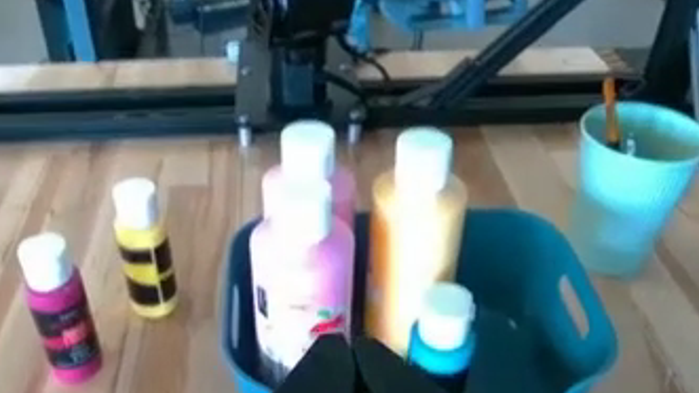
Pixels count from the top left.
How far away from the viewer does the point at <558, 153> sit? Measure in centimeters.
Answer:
Approx. 67.1 centimeters
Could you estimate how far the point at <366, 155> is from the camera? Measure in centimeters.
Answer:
Approx. 65.8 centimeters
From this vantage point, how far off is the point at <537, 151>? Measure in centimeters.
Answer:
Approx. 67.0 centimeters
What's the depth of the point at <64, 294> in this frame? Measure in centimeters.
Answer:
Approx. 37.9 centimeters
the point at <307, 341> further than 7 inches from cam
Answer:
Yep
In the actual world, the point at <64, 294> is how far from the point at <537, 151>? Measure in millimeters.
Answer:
Approx. 458 millimeters
